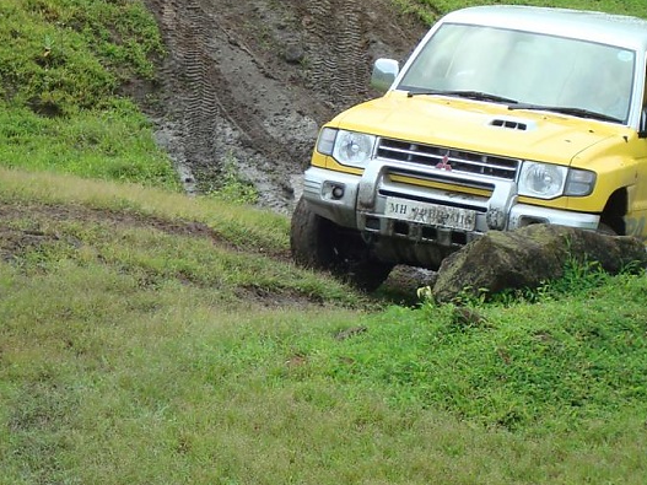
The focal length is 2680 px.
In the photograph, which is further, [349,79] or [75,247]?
[349,79]

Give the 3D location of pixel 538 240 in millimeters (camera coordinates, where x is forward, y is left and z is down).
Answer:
(15755, -1265, -14)

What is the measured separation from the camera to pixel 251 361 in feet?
46.4

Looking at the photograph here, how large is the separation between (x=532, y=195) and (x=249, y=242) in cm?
450

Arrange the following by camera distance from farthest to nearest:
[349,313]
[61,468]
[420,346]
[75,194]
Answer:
[75,194] > [349,313] > [420,346] > [61,468]

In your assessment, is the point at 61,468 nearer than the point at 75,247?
Yes

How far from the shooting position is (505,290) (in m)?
15.6

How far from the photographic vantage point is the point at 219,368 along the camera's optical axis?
1388 cm

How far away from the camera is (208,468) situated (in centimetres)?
1175

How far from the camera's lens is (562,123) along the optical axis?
18559 millimetres

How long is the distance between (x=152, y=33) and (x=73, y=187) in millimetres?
11621

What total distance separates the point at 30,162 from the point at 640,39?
918 cm

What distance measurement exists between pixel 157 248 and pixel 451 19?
3429mm

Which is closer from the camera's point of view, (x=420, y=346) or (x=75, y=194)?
(x=420, y=346)

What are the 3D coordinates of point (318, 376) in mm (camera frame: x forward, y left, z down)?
(13797, 25, 690)

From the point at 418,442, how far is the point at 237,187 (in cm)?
1622

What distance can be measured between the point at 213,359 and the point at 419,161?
162 inches

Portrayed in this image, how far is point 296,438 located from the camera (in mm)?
12359

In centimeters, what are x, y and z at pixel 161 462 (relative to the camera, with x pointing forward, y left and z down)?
(1181, 72, 97)

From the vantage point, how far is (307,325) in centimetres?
1552

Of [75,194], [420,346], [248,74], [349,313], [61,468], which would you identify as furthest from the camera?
[248,74]

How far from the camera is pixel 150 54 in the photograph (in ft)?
111

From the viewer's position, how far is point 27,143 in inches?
1124
